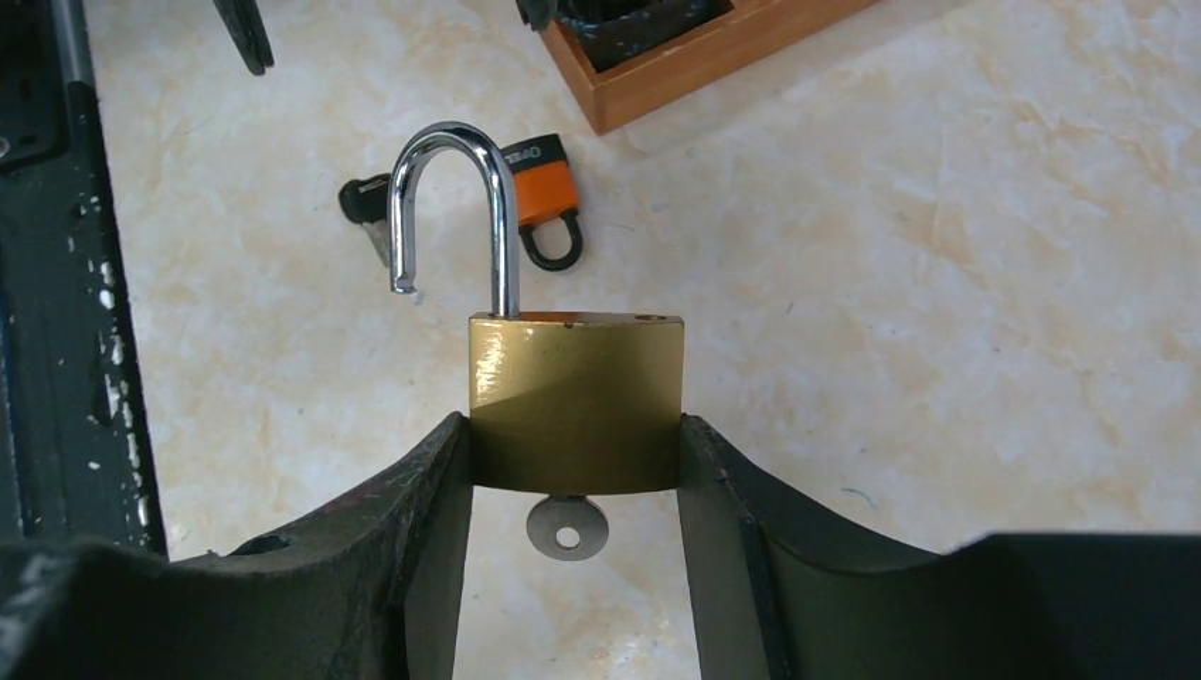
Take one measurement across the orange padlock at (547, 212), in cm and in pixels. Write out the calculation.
Real span ≈ 7.3 cm
Opposite edges: (533, 137), (559, 269)
Span in pixels = √((559 - 533)² + (269 - 137)²) = 135 px
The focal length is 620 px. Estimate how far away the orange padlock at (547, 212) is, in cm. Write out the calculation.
Distance = focal length · real span / span in pixels = 620 · 7.3 / 135 = 33.5 cm
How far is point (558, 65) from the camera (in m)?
0.361
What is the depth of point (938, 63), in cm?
35.5
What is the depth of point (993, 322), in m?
0.327
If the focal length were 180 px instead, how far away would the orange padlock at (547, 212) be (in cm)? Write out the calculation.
Distance = focal length · real span / span in pixels = 180 · 7.3 / 135 = 9.7 cm
